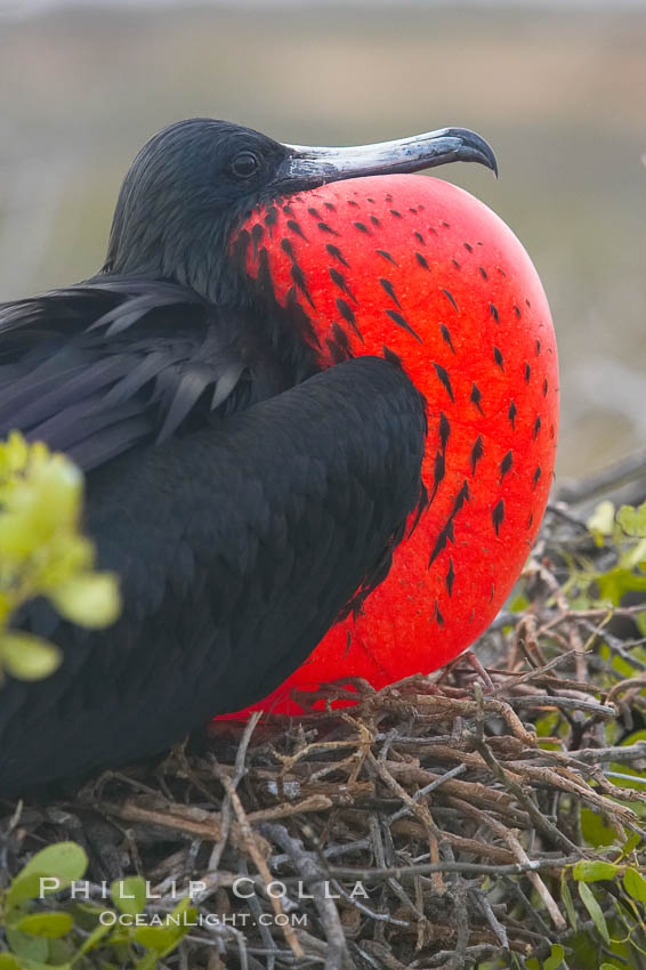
(1) Which one is deeper in the image, the green leaf at pixel 48,870 or the spot at pixel 462,516? Reply in plain English.
Solution: My answer is the spot at pixel 462,516.
(2) I want to know how far the spot at pixel 176,379 is from the camera. I need it in meters. Reply in plain English.
Solution: The depth is 1.024 m.
(3) I'm wondering how far the green leaf at pixel 48,870 is from the spot at pixel 221,407. I need it in meters. Reply in plain English.
Solution: The distance is about 0.287 m.
(4) In this picture, how far from the camera is the spot at pixel 555,774? I need it in meters. Reply in plain English.
Solution: Roughly 1.050 m.
(5) Please give distance of the spot at pixel 462,516 from the spot at pixel 555,774. I need it in meters. Reply in plain English.
Solution: Just about 0.160 m.
